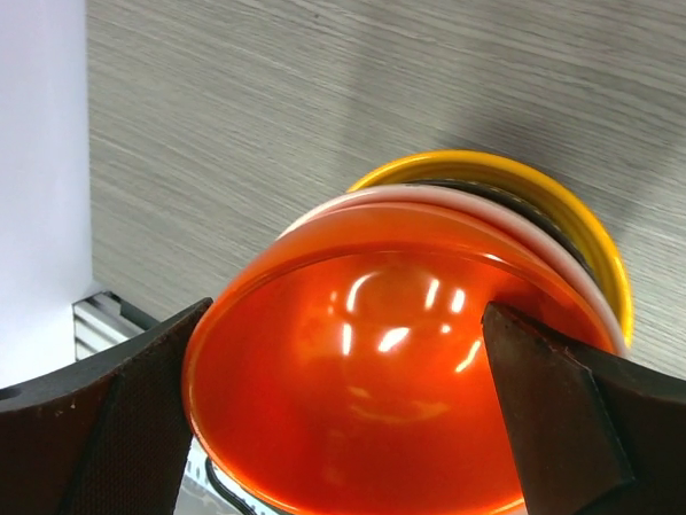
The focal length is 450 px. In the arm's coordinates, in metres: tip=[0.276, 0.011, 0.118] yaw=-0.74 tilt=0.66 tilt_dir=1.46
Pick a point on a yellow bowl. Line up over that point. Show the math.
Yellow bowl: at (500, 172)
Going straight down, the gripper lands at: (366, 296)
Offset right in the image ≈ 0.037 m
Offset up in the image ≈ 0.041 m
Image right, in the arm's axes = (cos(yaw), sin(yaw)) = (cos(-0.74), sin(-0.74)) = (0.738, -0.674)
Image up, in the arm's axes = (-sin(yaw), cos(yaw)) = (0.674, 0.738)
Move = offset right × image right + offset up × image up = 0.037 × (0.738, -0.674) + 0.041 × (0.674, 0.738) = (0.055, 0.005) m
Target = tip + move = (0.276, 0.011) + (0.055, 0.005) = (0.331, 0.016) m
Length of the move = √(0.055² + 0.005²) = 0.055 m
Lined up to begin with (within 0.02 m)? 0.055 ≥ 0.02, so no
